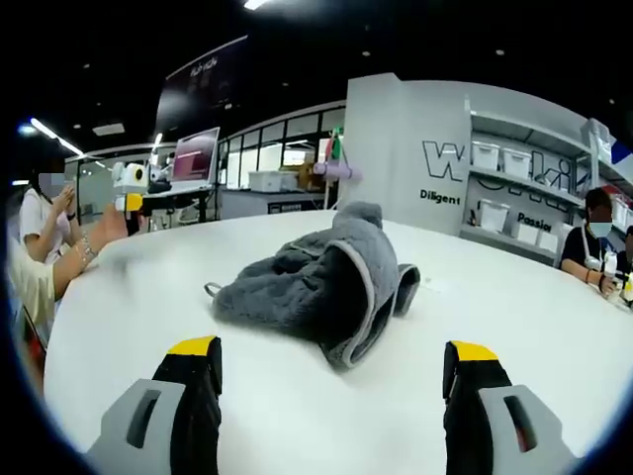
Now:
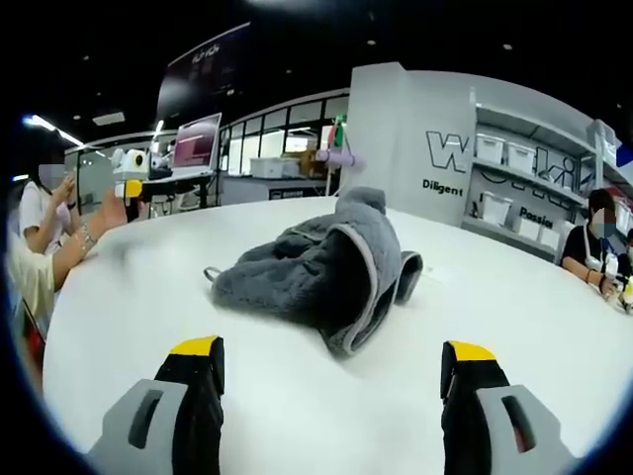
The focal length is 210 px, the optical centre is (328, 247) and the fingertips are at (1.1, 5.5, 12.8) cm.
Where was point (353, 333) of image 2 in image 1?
[352, 346]
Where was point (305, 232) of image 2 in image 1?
[303, 247]
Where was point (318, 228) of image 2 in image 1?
[316, 243]
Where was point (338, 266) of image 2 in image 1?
[336, 281]
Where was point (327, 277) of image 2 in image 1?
[326, 292]
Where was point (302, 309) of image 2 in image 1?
[301, 324]
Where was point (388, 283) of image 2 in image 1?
[385, 297]
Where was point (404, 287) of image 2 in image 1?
[402, 299]
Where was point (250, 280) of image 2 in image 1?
[250, 296]
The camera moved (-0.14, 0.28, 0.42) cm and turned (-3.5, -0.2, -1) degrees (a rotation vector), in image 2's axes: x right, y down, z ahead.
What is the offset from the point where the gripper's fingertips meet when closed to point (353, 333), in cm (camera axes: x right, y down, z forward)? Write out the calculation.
Match in image 1: (352, 346)
Lens distortion: small
Without the rotation = (352, 346) rotated by (3.5, 0.2, 1) degrees = (351, 331)
Parallax in x = 351 - 353 = -2 px, too small to triangulate
Depth ≈ 15.4 cm
Right of the camera ≈ 2.0 cm
Down from the camera ≈ 6.7 cm
Offset = (right, down, depth) - fingertips = (2.0, 6.7, 15.4) - (1.1, 5.5, 12.8) = (0.9, 1.2, 2.6) cm
Between the fingers? no
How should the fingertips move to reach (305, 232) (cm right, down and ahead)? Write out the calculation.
Match in image 1: (303, 247)
Lens distortion: small
Without the rotation = (303, 247) rotated by (3.5, 0.2, 1) degrees = (304, 234)
Parallax in y = 234 - 232 = 2 px, too small to triangulate
Depth ≈ 31.6 cm
Right of the camera = (x - centre x) × depth / focal length = (305 - 328) × 31.6 / 210 = -3.5 cm
Down from the camera = (y - centre y) × depth / focal length = (232 - 247) × 31.6 / 210 = -2.3 cm
Offset = (right, down, depth) - fingertips = (-3.5, -2.3, 31.6) - (1.1, 5.5, 12.8) = (-4.6, -7.8, 18.8) cm
Between the fingers? no
